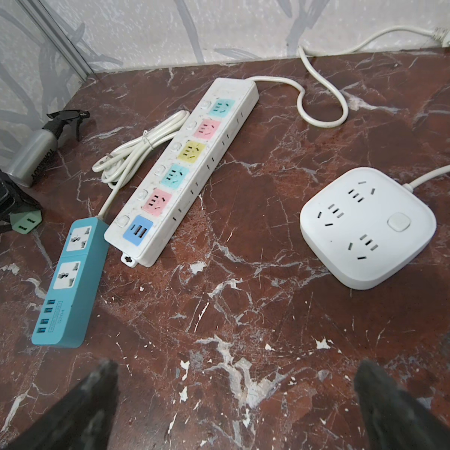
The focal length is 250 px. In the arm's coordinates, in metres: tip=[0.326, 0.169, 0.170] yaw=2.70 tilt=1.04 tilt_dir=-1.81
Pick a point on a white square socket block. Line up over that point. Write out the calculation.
White square socket block: pixel (368, 226)
Where the gripper would land: (290, 381)
Error right in the image: about 0.091 m
Error up in the image: about 0.117 m
Image right, in the arm's axes = (cos(yaw), sin(yaw)) = (cos(2.70), sin(2.70)) = (-0.904, 0.427)
Image up, in the arm's axes = (-sin(yaw), cos(yaw)) = (-0.427, -0.904)
Move = error right * image right + error up * image up = 0.091 * (-0.904, 0.427) + 0.117 * (-0.427, -0.904) = (-0.132, -0.067) m
Goal = tip + move = (0.326, 0.169) + (-0.132, -0.067) = (0.194, 0.102) m
Length of the move = sqrt((-0.132)^2 + (-0.067)^2) = 0.148 m
Lined up before the move (within 0.02 m)? 0.148 >= 0.02, so no
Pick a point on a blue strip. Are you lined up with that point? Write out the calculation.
Blue strip: pixel (74, 280)
Where the gripper would land: (290, 381)
Error right in the image: about -0.257 m
Error up in the image: about 0.108 m
Image right, in the arm's axes = (cos(yaw), sin(yaw)) = (cos(2.70), sin(2.70)) = (-0.904, 0.427)
Image up, in the arm's axes = (-sin(yaw), cos(yaw)) = (-0.427, -0.904)
Move = error right * image right + error up * image up = -0.257 * (-0.904, 0.427) + 0.108 * (-0.427, -0.904) = (0.186, -0.207) m
Goal = tip + move = (0.326, 0.169) + (0.186, -0.207) = (0.512, -0.038) m
Length of the move = sqrt(0.186^2 + (-0.207)^2) = 0.278 m
Lined up (within 0.02 m)? 0.278 >= 0.02, so no
